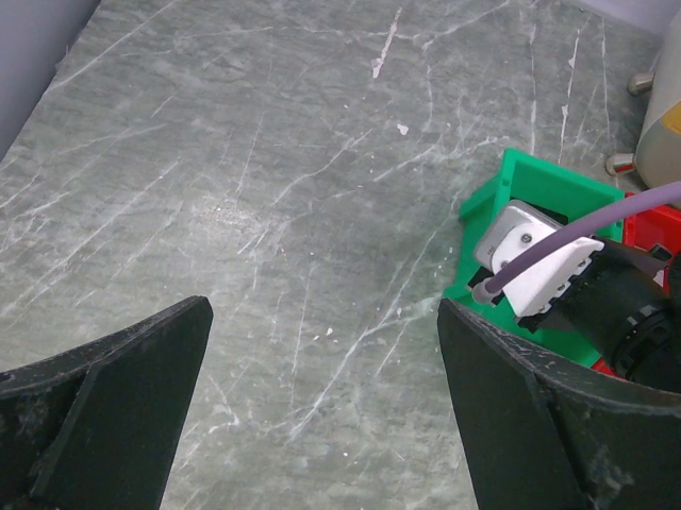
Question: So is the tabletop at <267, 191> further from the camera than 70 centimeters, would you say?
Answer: nope

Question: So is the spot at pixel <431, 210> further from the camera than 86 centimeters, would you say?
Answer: nope

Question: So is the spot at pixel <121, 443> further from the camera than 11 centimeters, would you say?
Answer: nope

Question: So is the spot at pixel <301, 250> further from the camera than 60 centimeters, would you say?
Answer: nope

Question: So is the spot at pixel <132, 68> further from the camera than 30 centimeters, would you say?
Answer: yep

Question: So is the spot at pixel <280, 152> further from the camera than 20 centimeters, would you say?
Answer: yep

